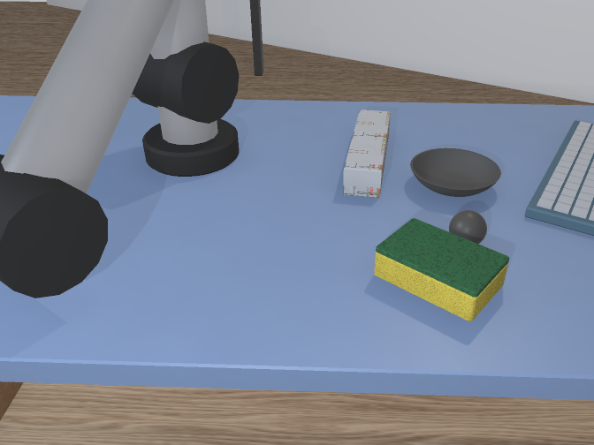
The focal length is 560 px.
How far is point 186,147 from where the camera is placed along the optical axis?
2.435 feet

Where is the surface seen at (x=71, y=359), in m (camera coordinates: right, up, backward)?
(-0.190, -0.116, -0.481)

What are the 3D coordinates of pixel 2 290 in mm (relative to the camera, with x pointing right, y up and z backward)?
(-287, -66, -560)

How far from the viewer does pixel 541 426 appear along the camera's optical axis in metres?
1.249

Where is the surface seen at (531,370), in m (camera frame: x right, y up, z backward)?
(0.195, -0.123, -0.457)

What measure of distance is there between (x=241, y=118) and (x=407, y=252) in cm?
46.3

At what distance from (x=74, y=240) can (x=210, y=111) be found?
0.289 m

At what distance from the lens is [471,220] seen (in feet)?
1.902

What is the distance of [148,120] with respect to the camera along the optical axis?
90.6cm

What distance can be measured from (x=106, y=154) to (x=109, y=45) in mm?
288

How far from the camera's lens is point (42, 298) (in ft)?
1.797

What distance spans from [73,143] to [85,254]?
100mm

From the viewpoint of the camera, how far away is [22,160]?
1.612 ft

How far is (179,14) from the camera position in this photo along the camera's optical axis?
660 mm

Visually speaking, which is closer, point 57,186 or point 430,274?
point 57,186

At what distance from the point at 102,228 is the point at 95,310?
0.265ft

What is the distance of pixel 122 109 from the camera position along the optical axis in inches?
22.14

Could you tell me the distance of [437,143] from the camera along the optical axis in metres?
0.821

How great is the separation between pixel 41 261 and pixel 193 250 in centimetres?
16.7
